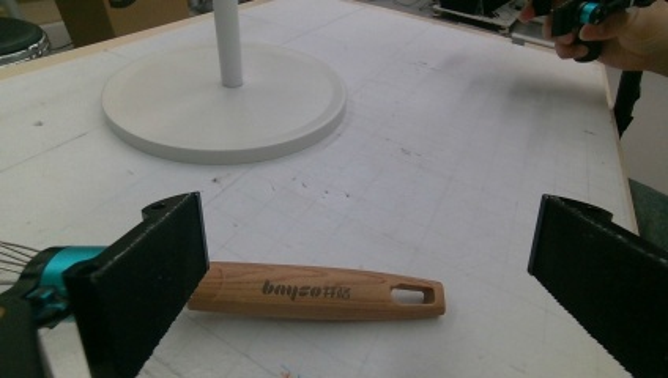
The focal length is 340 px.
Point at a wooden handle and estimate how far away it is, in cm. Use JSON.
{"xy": [290, 292], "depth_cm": 15.1}
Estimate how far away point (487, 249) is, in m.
0.206
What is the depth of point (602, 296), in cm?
7.0
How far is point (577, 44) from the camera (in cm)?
33.6
